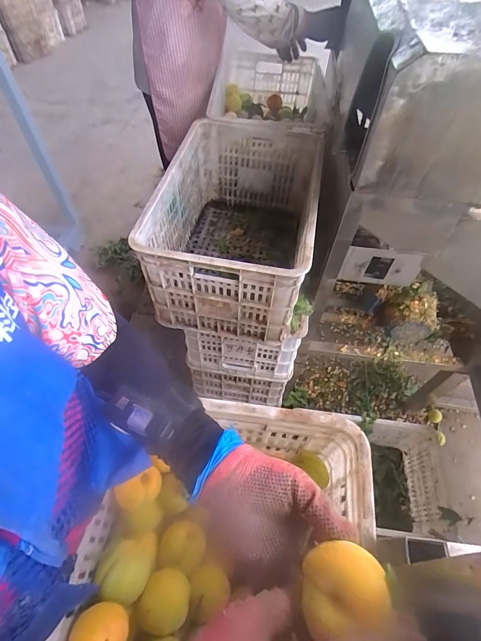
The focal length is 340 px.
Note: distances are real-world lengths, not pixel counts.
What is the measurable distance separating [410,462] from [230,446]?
4.180ft

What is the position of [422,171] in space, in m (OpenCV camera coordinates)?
(0.338, -0.276, 0.624)

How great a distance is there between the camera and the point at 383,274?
865mm

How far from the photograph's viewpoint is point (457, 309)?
4.045ft

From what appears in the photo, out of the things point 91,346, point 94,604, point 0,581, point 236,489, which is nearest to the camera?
point 0,581

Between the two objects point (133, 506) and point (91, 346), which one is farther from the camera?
point (133, 506)

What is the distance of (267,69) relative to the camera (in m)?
1.116

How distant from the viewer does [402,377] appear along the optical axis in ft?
5.162

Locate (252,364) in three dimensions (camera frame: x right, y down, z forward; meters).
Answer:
(0.035, 0.132, 1.014)

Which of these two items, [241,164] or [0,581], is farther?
[241,164]

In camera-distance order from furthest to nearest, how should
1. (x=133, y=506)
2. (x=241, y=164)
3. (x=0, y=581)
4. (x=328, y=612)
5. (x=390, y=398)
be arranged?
(x=390, y=398), (x=241, y=164), (x=133, y=506), (x=328, y=612), (x=0, y=581)

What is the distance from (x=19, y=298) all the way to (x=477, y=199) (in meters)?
0.755

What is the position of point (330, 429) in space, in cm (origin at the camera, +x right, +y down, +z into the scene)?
(12.1, 14.7, 45.5)

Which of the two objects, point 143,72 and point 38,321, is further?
point 143,72

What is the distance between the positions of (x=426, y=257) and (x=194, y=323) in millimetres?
583

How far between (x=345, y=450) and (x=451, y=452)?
1.276 m

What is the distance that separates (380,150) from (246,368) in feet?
2.209

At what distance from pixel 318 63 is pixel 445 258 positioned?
719mm

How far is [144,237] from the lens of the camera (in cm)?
68.2

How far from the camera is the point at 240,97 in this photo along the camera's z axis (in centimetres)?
110.6

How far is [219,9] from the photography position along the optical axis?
33.11 inches

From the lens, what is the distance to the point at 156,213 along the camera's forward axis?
0.722m

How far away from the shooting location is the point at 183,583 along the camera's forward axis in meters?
0.464
